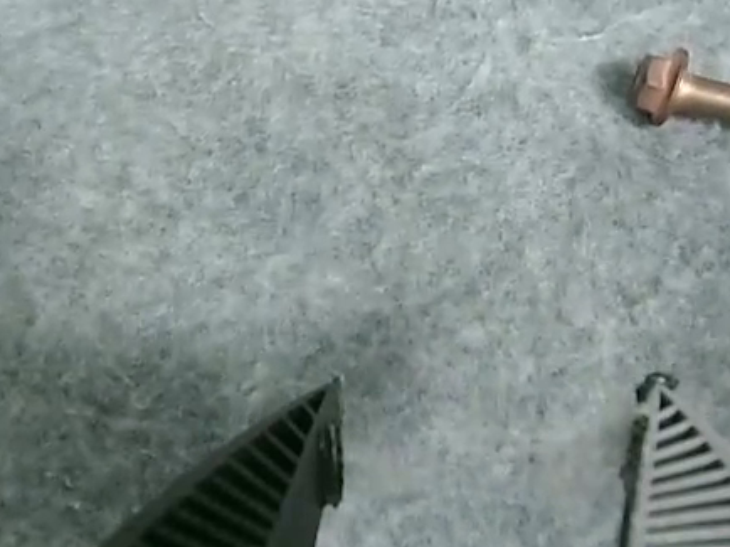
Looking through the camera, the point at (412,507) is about 17.6cm away.
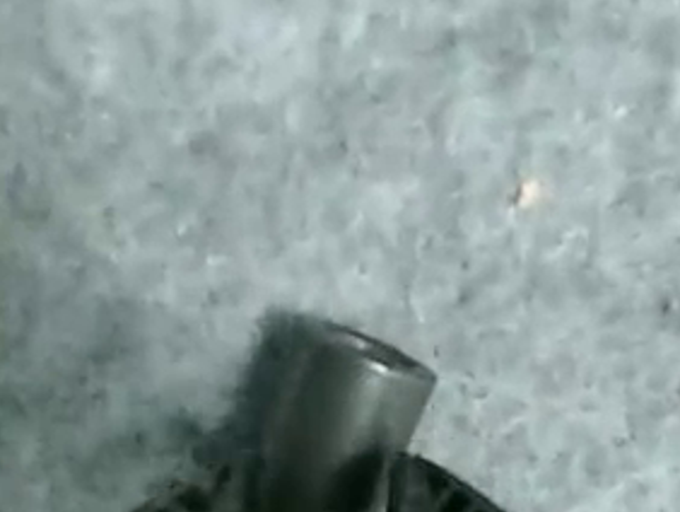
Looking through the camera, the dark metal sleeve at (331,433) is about 12.1cm away.
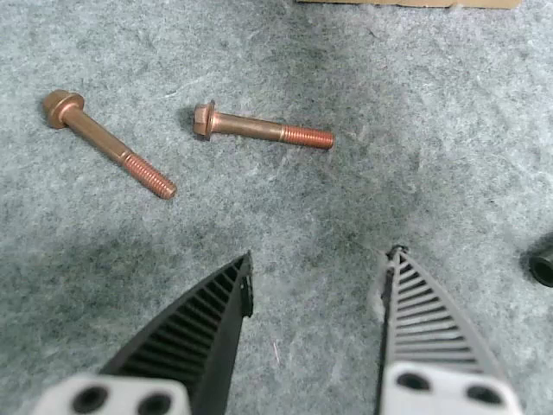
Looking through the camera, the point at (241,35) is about 23.3cm away.
